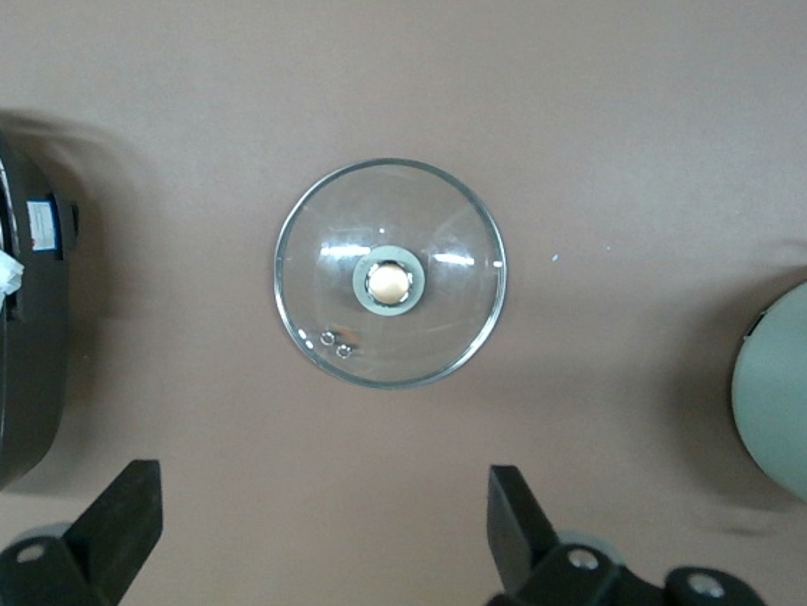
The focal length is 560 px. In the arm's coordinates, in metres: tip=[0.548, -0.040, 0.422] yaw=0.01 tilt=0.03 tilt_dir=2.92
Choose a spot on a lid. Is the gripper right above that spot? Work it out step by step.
Lid: at (389, 279)
Going straight down, the gripper lands at: (364, 311)
Error right in the image ≈ 0.026 m
Error up in the image ≈ 0.038 m
Image right, in the arm's axes = (cos(yaw), sin(yaw)) = (cos(0.01), sin(0.01)) = (1.000, 0.010)
Image up, in the arm's axes = (-sin(yaw), cos(yaw)) = (-0.010, 1.000)
Move = error right × image right + error up × image up = 0.026 × (1.000, 0.010) + 0.038 × (-0.010, 1.000) = (0.026, 0.038) m
Goal = tip + move = (0.548, -0.040) + (0.026, 0.038) = (0.574, -0.002) m
Length of the move = √(0.026² + 0.038²) = 0.046 m
Lined up (within 0.02 m)? 0.046 ≥ 0.02, so no
